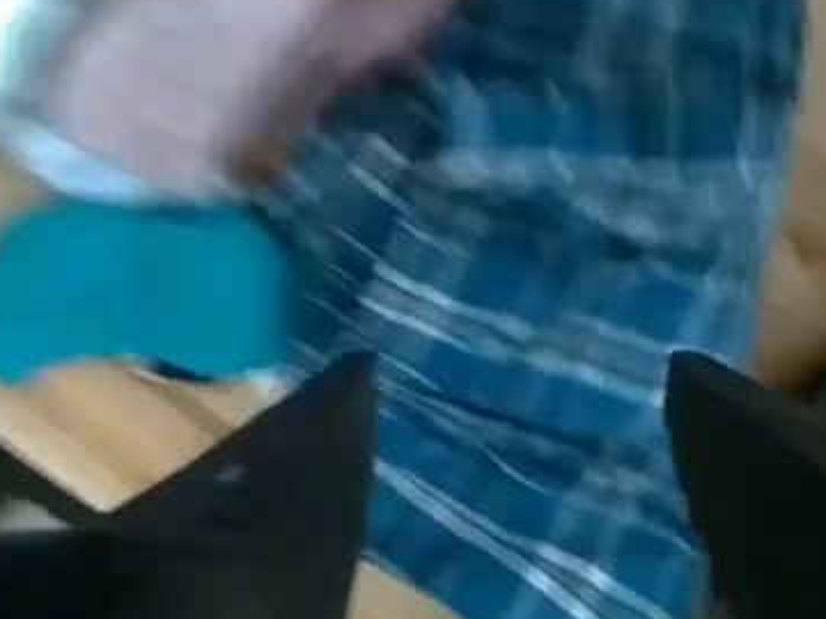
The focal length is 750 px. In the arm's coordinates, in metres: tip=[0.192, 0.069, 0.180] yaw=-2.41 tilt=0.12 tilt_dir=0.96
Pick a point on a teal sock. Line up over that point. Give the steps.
Teal sock: pixel (131, 287)
Where the gripper would land: (549, 167)
Error right in the picture ≈ -0.179 m
Error up in the picture ≈ -0.077 m
Picture right, in the arm's axes = (cos(yaw), sin(yaw)) = (cos(-2.41), sin(-2.41)) = (-0.744, -0.668)
Picture up, in the arm's axes = (-sin(yaw), cos(yaw)) = (0.668, -0.744)
Move = error right · picture right + error up · picture up = -0.179 · (-0.744, -0.668) + (-0.077) · (0.668, -0.744) = (0.082, 0.177) m
Target = tip + move = (0.192, 0.069) + (0.082, 0.177) = (0.274, 0.246) m
Length of the move = √(0.082² + 0.177²) = 0.195 m
Lined up before moving (within 0.02 m)? 0.195 ≥ 0.02, so no
